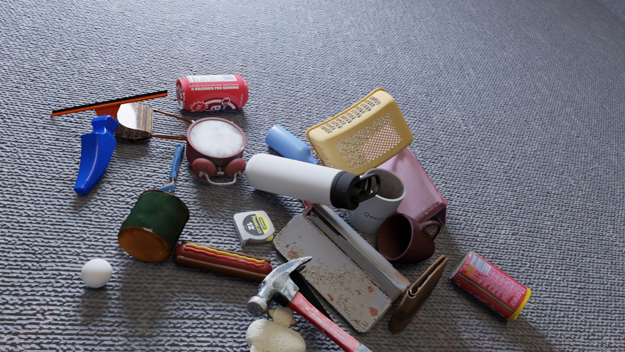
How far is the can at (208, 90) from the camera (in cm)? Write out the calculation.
Edges: (176, 94), (248, 92)
Physical span: about 15.6 cm
Apparent span = sqrt((248 - 176)^2 + (94 - 92)^2) = 72 px
Focal length: about 450 px
Distance = focal length * physical span / apparent span = 450 * 15.6 / 72 = 97.5 cm
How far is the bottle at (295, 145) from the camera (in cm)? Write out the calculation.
Edges: (269, 129), (317, 164)
Physical span: about 12.1 cm
Apparent span = sqrt((317 - 269)^2 + (164 - 129)^2) = 59 px
Distance = focal length * physical span / apparent span = 450 * 12.1 / 59 = 92.3 cm
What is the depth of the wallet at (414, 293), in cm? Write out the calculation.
Edges: (445, 256), (390, 331)
Physical span: about 15.1 cm
Apparent span = sqrt((445 - 390)^2 + (331 - 256)^2) = 93 px
Distance = focal length * physical span / apparent span = 450 * 15.1 / 93 = 73.1 cm
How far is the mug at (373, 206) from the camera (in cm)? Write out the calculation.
Edges: (393, 173), (356, 229)
Physical span: about 12.6 cm
Apparent span = sqrt((393 - 356)^2 + (229 - 173)^2) = 67 px
Distance = focal length * physical span / apparent span = 450 * 12.6 / 67 = 84.6 cm
